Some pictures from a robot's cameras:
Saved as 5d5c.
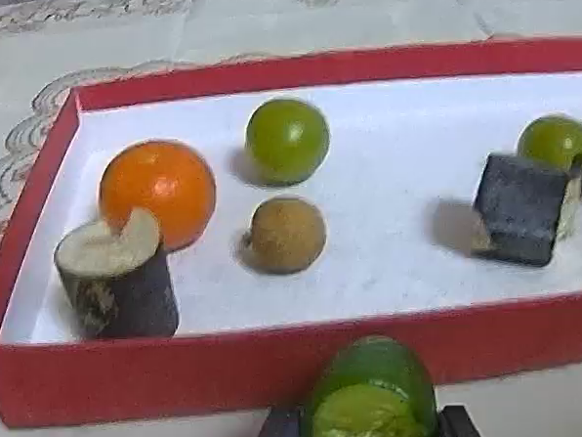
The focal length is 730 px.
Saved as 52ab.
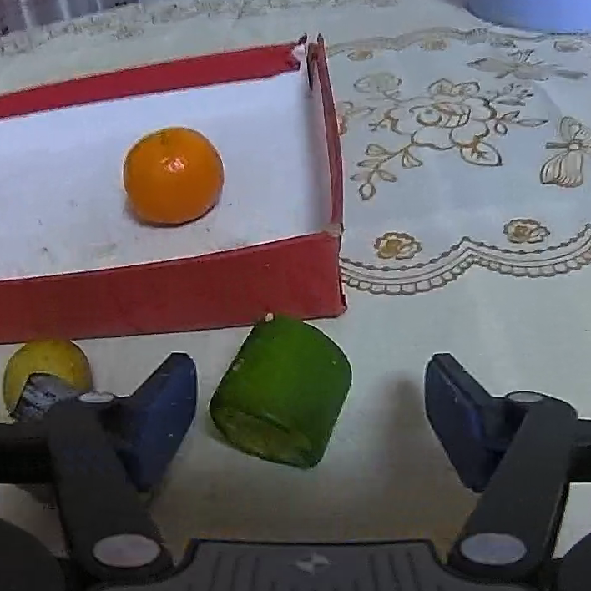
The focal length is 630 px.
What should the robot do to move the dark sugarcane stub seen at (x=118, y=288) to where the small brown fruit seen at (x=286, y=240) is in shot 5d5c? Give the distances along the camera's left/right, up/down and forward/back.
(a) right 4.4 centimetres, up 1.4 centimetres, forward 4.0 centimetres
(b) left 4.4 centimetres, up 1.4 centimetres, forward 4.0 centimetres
a

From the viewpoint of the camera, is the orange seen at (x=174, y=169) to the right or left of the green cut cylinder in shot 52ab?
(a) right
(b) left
b

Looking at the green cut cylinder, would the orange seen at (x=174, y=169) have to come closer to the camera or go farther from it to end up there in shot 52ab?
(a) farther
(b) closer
b

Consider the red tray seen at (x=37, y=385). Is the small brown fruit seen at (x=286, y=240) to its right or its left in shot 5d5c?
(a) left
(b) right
b

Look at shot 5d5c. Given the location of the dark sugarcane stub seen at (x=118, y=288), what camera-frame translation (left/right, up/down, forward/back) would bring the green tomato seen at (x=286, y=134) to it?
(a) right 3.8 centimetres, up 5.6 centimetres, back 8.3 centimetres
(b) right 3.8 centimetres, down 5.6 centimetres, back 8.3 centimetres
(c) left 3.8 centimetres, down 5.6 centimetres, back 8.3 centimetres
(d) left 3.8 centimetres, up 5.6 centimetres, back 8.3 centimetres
c

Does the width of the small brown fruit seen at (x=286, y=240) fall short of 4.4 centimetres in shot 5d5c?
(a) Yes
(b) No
a

